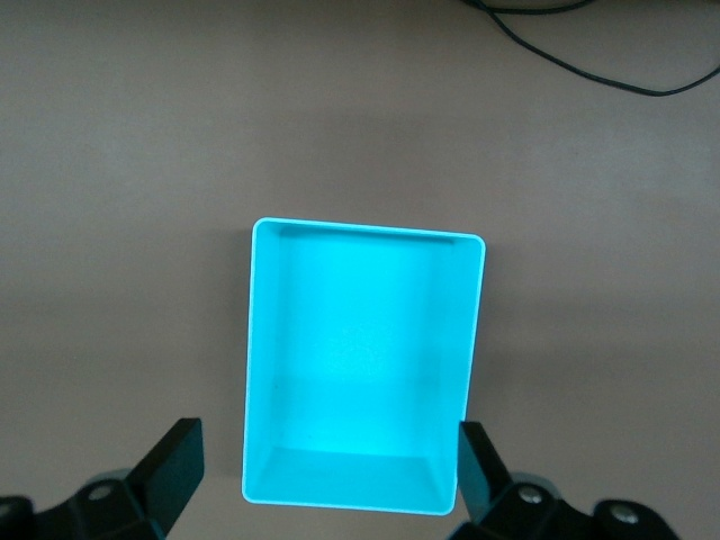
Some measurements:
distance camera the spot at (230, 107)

Approximately 48.3 cm.

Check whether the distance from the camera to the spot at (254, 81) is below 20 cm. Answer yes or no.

no

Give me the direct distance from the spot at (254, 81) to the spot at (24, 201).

About 30.0 cm.

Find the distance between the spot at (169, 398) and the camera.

Its depth is about 52.9 cm.

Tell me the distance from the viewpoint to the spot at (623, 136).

It's about 48.6 cm away.

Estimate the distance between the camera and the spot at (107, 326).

51.6 cm.

